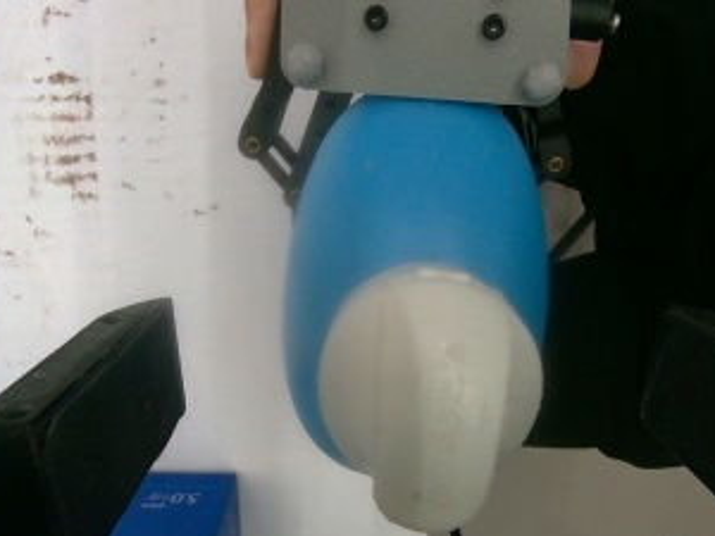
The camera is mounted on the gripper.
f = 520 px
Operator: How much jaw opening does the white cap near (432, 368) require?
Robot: 40 mm
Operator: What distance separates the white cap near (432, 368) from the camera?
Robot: 84 mm
